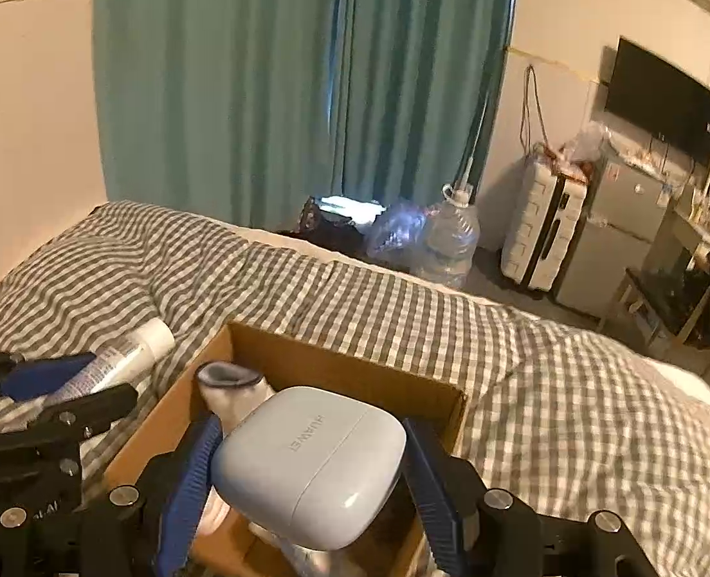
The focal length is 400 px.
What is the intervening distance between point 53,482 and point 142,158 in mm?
1143

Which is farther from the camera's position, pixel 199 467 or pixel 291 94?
pixel 291 94

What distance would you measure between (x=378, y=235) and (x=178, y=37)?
1236 mm

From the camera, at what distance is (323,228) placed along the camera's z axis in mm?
2142

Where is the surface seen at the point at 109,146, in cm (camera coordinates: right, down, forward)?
(-61.5, -38.7, 85.5)

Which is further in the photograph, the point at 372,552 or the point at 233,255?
the point at 233,255

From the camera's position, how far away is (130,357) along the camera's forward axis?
6.80 inches

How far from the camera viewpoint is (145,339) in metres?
0.182

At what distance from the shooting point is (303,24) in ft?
4.970

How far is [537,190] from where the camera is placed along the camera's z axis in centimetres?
153.8

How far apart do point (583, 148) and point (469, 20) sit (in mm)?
791

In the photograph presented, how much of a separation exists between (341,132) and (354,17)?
2.217 ft

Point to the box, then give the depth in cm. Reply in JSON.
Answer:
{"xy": [351, 365], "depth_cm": 33.1}

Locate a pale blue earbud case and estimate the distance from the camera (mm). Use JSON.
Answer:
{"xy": [312, 465], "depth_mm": 92}

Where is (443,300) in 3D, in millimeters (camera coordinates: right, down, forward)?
(127, 15, 572)

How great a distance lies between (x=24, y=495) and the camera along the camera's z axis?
0.076 meters

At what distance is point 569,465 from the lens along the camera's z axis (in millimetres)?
312

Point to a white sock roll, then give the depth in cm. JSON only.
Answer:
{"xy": [232, 388], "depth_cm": 29.5}

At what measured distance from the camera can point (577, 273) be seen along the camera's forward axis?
1.659 m

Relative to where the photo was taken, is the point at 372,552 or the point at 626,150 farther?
the point at 626,150
